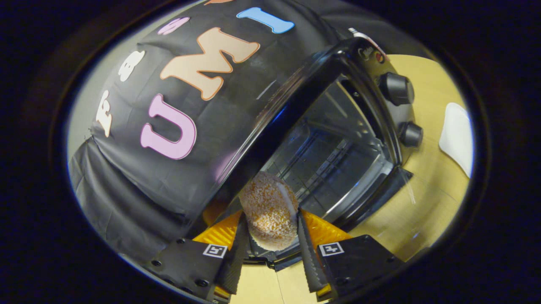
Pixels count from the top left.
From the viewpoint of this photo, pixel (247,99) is 493mm away.
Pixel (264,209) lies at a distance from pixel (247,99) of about 501mm.
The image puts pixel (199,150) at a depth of 551mm.
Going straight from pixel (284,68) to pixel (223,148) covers 474mm.
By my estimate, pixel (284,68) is 457mm from the camera.
